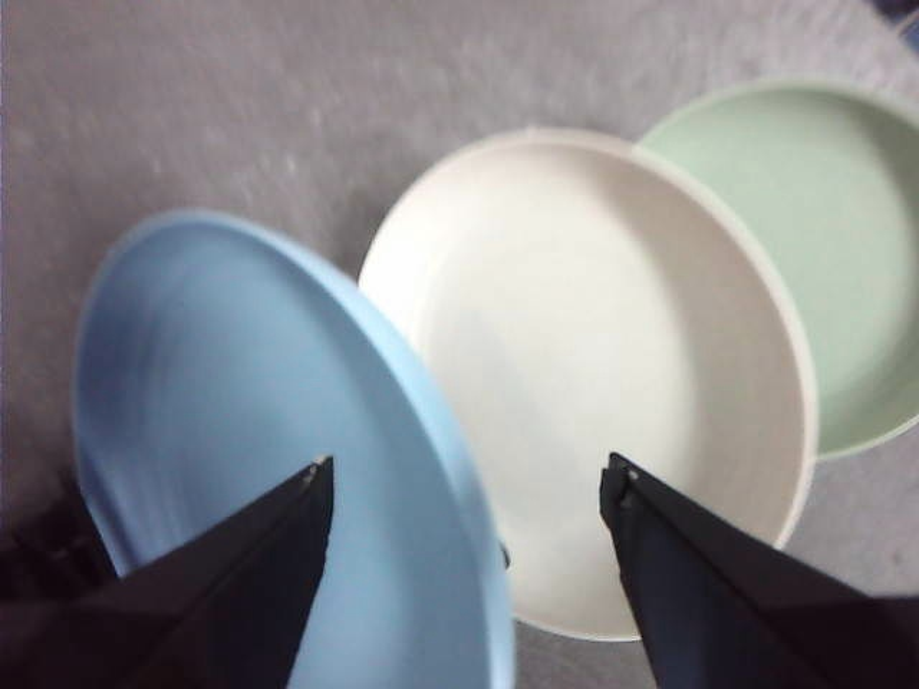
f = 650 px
fingertip approach offset of the sage-green plate at (812, 158)	24.3 cm
vertical fingertip jog to the sage-green plate at (812, 158) in wrist frame	Up by 4.3 cm
the blue plate at (237, 362) forward separation from the fingertips along the gripper's pointing direction	8.1 cm
the blue plate at (237, 362) horizontal side vs hand	Left
the sage-green plate at (812, 158) L-R distance from jaws	Right by 18.0 cm
